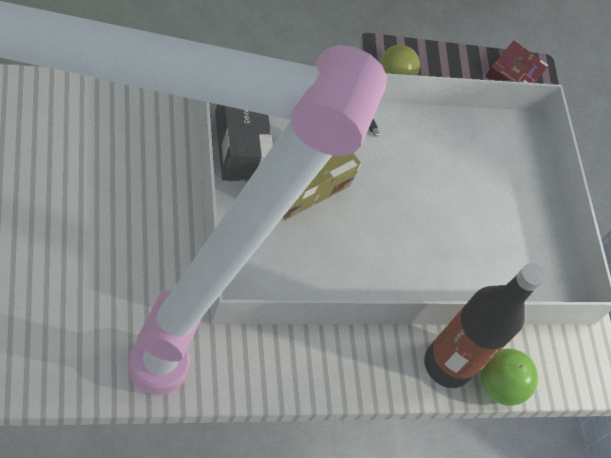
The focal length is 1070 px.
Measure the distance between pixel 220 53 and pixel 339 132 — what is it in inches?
4.58

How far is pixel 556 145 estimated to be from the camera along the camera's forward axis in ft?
5.830

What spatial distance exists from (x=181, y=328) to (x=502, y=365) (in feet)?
1.599

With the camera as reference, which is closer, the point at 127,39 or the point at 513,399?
the point at 127,39

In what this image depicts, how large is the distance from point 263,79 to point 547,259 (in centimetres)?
94.6

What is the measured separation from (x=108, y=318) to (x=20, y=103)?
0.372 metres

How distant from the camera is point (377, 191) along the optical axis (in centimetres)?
167.1

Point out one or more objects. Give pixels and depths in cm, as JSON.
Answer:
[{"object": "ball", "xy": [400, 61], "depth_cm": 173.1}, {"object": "bottle", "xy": [481, 329], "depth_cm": 138.2}, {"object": "box", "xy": [517, 66], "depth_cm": 183.0}]

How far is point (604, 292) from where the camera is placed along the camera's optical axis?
63.62 inches

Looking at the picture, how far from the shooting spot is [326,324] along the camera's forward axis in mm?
1543

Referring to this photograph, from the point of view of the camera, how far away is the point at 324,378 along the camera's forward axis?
1.503 meters

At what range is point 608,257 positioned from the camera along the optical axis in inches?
92.80

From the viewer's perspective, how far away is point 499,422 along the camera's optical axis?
2.415 m

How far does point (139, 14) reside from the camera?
8.945ft

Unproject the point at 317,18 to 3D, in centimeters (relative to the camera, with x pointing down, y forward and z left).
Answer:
(-56.4, 286.0, -3.3)

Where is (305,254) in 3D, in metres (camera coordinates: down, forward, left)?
(0.037, 1.587, 0.000)

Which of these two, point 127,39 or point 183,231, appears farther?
point 183,231
